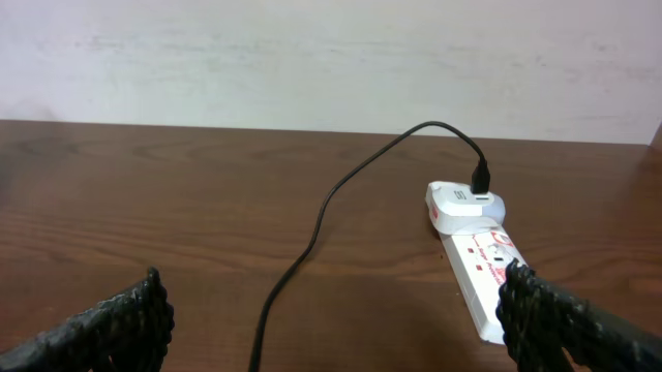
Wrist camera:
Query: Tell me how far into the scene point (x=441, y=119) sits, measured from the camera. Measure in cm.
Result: 60.2 centimetres
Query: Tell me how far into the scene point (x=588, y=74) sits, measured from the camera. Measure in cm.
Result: 55.2 centimetres
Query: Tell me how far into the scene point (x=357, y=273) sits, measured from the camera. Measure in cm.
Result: 32.3 centimetres
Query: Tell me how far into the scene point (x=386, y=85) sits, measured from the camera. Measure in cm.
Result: 57.5 centimetres
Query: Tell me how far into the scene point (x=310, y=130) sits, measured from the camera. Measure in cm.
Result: 62.2 centimetres
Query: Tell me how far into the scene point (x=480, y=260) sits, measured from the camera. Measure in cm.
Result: 30.1 centimetres
